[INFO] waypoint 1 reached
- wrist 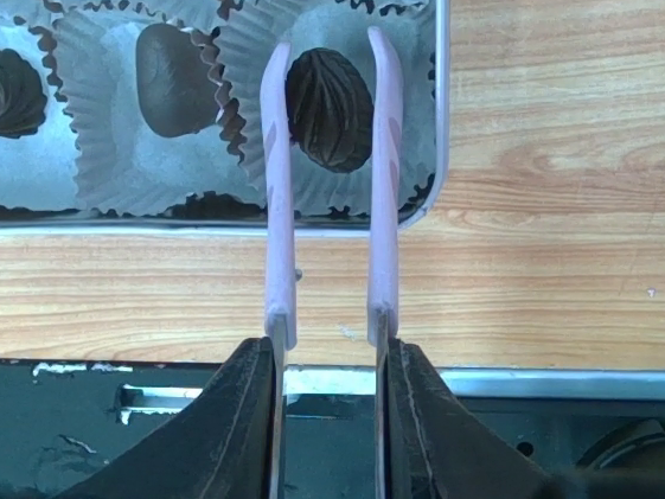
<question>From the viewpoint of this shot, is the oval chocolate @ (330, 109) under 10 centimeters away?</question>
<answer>no</answer>
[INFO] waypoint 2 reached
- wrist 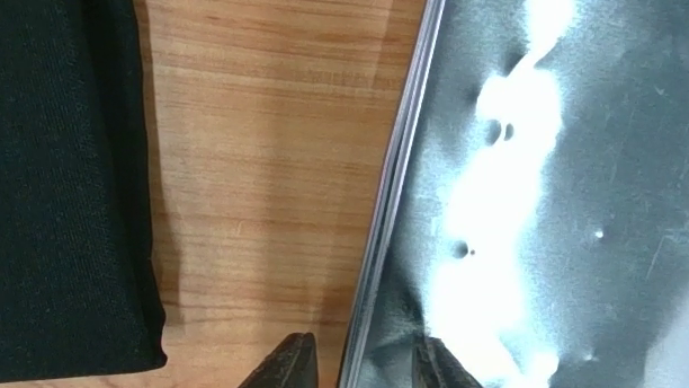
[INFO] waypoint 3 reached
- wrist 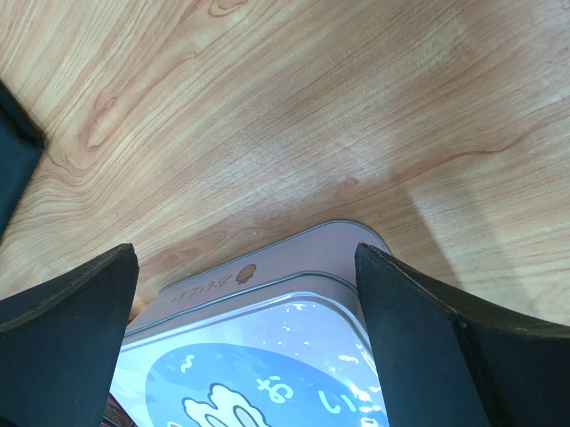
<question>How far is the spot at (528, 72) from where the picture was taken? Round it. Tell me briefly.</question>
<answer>The camera depth at the spot at (528, 72) is 14 centimeters.</answer>
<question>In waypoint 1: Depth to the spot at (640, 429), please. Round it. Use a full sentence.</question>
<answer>The camera is separated from the spot at (640, 429) by 26 centimeters.</answer>
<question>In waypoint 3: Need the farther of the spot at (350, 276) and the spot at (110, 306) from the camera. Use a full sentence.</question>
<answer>Between the spot at (350, 276) and the spot at (110, 306), the greater distance from the camera belongs to the spot at (350, 276).</answer>
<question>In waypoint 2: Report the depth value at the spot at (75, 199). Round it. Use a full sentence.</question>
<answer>The distance from the camera to the spot at (75, 199) is 13 centimeters.</answer>
